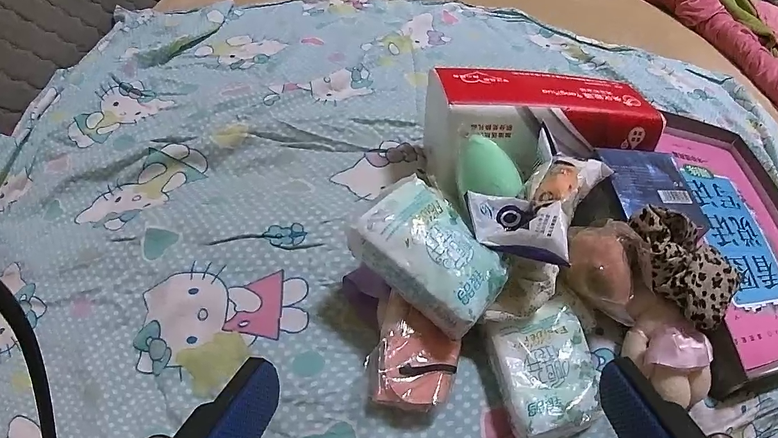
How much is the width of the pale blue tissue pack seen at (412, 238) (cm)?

Approximately 5.0 centimetres.

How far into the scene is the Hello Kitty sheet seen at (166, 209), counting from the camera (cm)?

Approximately 23.7 centimetres.

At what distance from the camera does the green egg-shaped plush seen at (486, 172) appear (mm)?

Approximately 232 millimetres.

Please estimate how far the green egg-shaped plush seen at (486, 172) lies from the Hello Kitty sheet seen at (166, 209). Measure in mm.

Approximately 230 millimetres.

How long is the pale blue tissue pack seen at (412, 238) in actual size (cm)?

Approximately 7.2 centimetres.

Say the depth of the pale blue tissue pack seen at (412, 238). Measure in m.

Approximately 0.185 metres.

